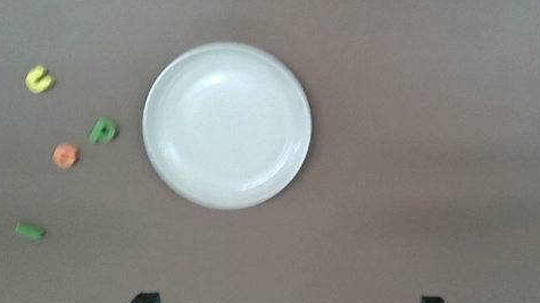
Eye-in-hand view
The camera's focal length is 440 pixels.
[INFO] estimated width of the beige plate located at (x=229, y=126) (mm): 201
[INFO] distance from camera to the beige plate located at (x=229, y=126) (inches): 21.5
